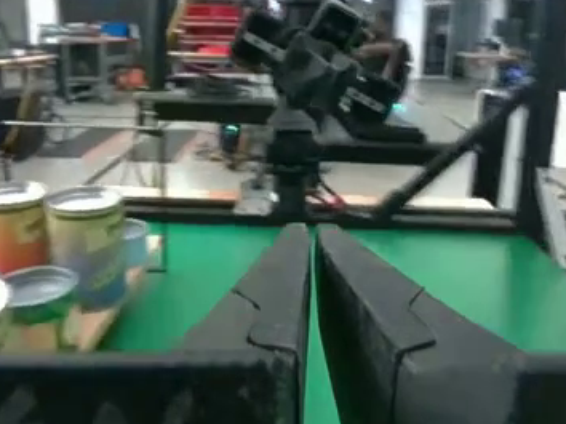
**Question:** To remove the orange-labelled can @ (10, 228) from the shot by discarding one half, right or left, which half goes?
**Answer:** left

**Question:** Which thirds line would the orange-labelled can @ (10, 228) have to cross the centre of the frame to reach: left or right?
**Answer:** right

